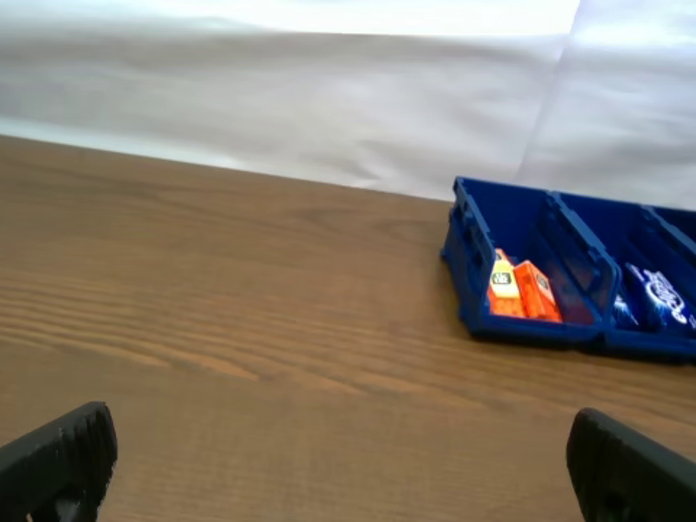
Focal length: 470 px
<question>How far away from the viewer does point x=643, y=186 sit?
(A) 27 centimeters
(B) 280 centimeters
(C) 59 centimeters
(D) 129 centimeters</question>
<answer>(C)</answer>
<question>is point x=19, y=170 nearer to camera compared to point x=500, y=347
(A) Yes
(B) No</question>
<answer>(B)</answer>
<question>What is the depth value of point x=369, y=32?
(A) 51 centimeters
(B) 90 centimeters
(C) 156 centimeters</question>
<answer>(A)</answer>
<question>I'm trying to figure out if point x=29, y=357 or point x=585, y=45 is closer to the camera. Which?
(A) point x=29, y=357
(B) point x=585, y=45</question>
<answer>(A)</answer>
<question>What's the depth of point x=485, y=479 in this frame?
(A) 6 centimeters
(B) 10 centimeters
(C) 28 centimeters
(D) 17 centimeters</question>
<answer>(C)</answer>
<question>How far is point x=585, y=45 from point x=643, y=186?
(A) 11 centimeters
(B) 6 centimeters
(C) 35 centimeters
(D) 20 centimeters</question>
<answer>(D)</answer>
